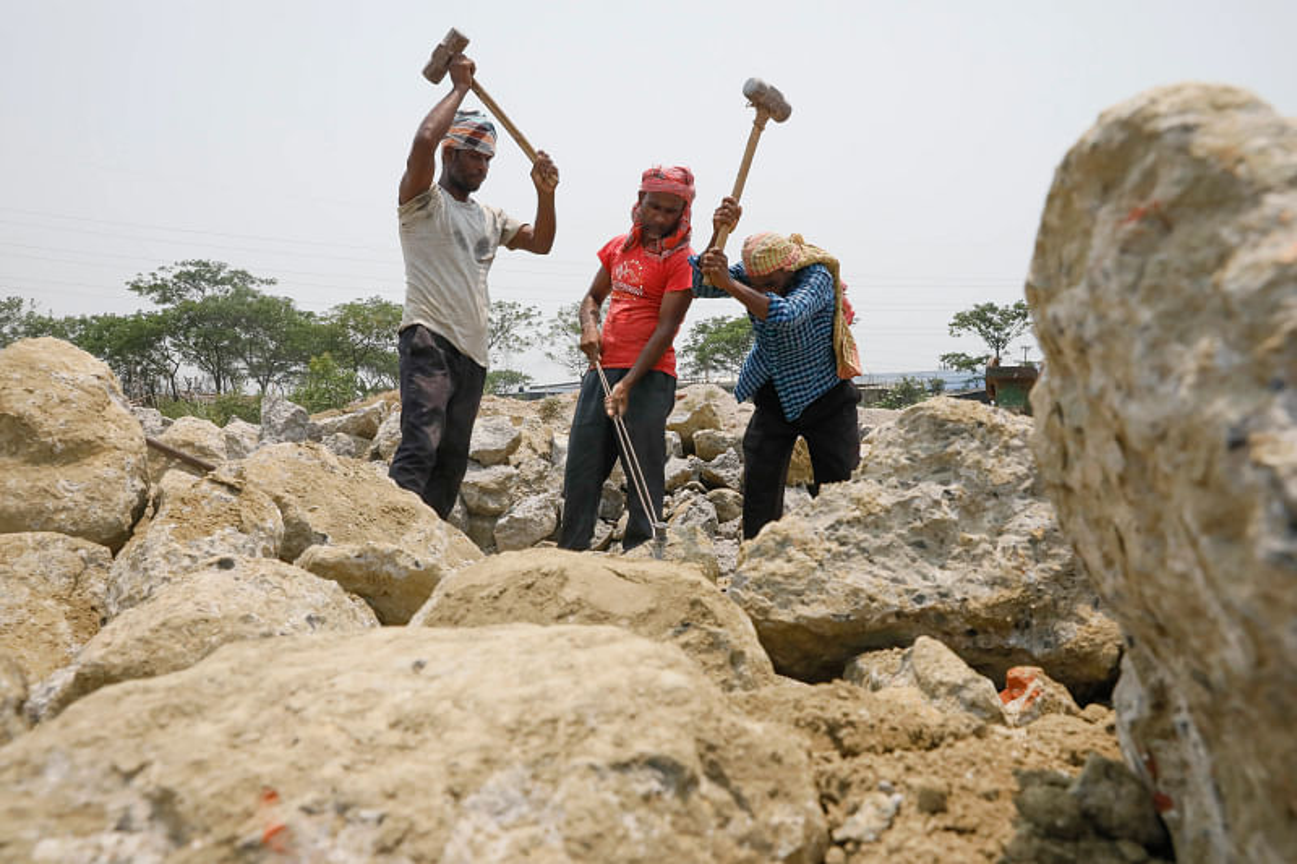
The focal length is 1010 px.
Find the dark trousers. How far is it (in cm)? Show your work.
Location: (435, 417)
Edges: (436, 334), (436, 513)
Size in the image = 513 - 334 = 179 px
Real size ≈ 61.4 cm
Distance = focal length * real size / size in the image = 1010 * 61.4 / 179 = 346.4 cm
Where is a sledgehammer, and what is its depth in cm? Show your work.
Location: (764, 112)
Edges: (717, 248), (770, 86)
Size in the image = sqrt((770 - 717)^2 + (248 - 86)^2) = 170 px
Real size ≈ 59.8 cm
Distance = focal length * real size / size in the image = 1010 * 59.8 / 170 = 355.3 cm
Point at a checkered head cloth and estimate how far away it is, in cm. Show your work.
Location: (673, 187)
Edges: (659, 255), (673, 166)
Size in the image = sqrt((673 - 659)^2 + (255 - 166)^2) = 90 px
Real size ≈ 31.7 cm
Distance = focal length * real size / size in the image = 1010 * 31.7 / 90 = 355.7 cm
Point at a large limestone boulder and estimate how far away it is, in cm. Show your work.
Location: (931, 560)
Edges: (743, 550), (1080, 566)
Size in the image = sqrt((1080 - 743)^2 + (566 - 550)^2) = 337 px
Real size ≈ 78.3 cm
Distance = focal length * real size / size in the image = 1010 * 78.3 / 337 = 234.7 cm
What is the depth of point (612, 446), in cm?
361.6
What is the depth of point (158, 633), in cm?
192.9
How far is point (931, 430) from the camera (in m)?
2.553
